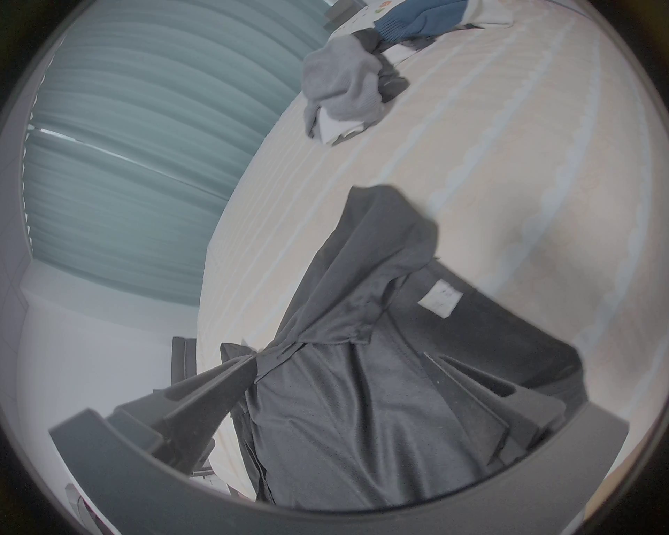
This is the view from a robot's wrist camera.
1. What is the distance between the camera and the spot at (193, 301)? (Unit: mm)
The spot at (193, 301) appears at a camera distance of 2018 millimeters.
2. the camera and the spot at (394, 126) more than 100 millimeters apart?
Yep
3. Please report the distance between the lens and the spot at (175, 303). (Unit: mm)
Relative to the camera, the spot at (175, 303) sits at a depth of 1905 millimeters.
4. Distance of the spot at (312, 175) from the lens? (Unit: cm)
The camera sees the spot at (312, 175) at a depth of 30.1 centimeters.
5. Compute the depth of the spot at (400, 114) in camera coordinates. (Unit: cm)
The range from the camera to the spot at (400, 114) is 19.0 centimeters.
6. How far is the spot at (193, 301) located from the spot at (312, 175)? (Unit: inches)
Measured point to point, the spot at (193, 301) and the spot at (312, 175) are 101.9 inches apart.
